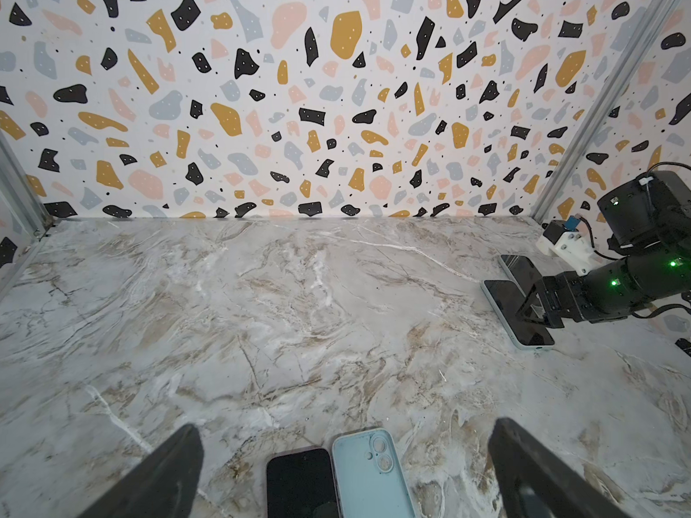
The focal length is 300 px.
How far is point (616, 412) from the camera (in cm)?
43.5
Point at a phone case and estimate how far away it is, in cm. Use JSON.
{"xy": [375, 499], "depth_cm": 31.9}
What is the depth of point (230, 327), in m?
0.448
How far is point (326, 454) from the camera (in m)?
0.336
